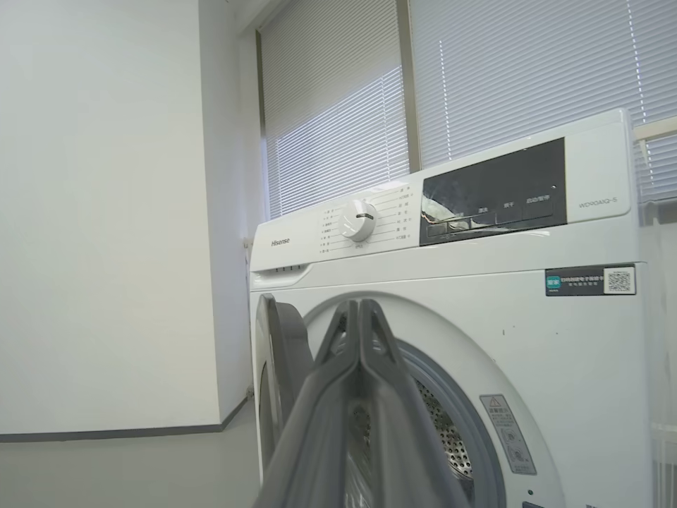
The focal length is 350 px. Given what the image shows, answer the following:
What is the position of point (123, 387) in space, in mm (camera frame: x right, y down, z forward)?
(-919, 574, 1478)

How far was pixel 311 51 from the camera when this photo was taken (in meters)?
2.177

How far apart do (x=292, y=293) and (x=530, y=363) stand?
329mm

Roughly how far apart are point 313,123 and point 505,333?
2040 mm

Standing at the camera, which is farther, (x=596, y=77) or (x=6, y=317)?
(x=6, y=317)

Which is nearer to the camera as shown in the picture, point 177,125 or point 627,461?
point 627,461

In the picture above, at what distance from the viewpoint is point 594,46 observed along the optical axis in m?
1.067

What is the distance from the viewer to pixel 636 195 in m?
0.243

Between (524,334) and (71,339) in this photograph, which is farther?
(71,339)

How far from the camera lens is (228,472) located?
1231 mm

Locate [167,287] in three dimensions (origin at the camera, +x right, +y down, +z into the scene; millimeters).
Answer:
(-759, 151, 1546)

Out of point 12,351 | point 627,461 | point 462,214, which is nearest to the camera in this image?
point 627,461

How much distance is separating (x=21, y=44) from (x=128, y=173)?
2.535 feet

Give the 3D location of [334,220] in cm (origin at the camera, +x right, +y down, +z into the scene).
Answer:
(-0.5, -4.6, 48.1)

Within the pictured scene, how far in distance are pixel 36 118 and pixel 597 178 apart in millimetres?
2075

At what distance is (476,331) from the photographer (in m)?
0.317

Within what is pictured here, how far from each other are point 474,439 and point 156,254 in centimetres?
156.1

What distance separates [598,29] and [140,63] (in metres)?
1.875

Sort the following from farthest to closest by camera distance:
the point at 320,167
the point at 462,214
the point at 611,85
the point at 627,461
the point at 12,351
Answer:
the point at 320,167
the point at 12,351
the point at 611,85
the point at 462,214
the point at 627,461

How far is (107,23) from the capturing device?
62.68 inches

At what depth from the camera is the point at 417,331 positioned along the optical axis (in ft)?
1.212

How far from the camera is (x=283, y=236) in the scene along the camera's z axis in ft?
1.833

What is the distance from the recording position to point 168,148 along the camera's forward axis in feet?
5.274
